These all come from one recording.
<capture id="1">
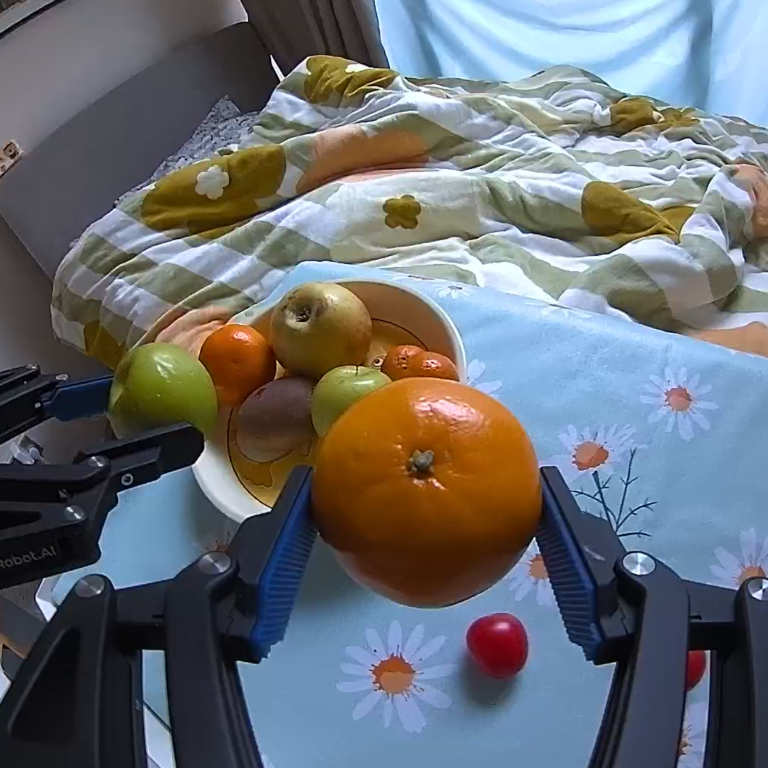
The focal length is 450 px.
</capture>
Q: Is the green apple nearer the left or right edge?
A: Left.
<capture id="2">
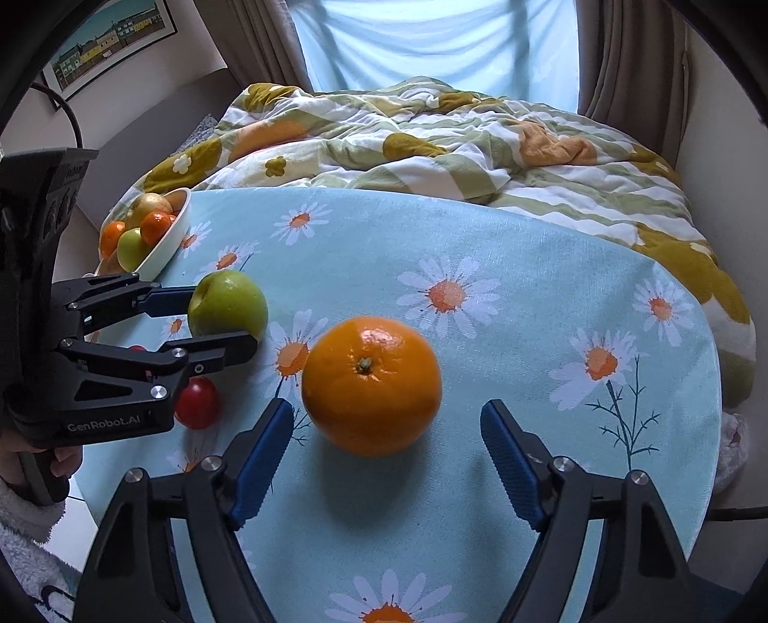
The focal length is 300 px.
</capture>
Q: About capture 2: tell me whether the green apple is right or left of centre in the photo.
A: Left.
